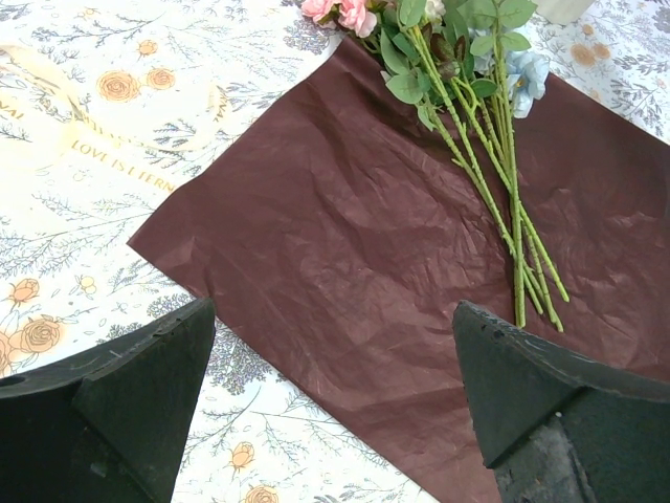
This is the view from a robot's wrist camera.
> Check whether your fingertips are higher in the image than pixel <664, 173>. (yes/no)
No
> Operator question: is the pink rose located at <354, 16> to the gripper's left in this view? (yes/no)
No
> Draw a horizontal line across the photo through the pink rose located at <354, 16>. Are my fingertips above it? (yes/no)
No
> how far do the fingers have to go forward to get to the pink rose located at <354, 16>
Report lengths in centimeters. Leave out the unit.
39
